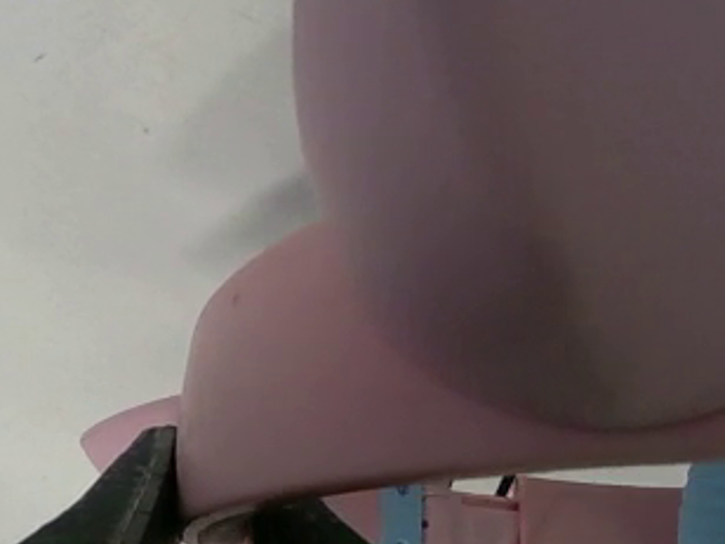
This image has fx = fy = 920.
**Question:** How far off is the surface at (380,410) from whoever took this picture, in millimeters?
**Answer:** 95 mm

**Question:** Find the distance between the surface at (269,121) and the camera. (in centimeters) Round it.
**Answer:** 19 cm

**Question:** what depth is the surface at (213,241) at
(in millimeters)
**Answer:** 223 mm

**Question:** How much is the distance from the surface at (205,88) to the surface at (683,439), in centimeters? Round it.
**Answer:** 13 cm

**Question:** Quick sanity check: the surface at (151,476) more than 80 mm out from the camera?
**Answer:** yep

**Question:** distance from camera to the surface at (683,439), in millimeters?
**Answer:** 82 mm

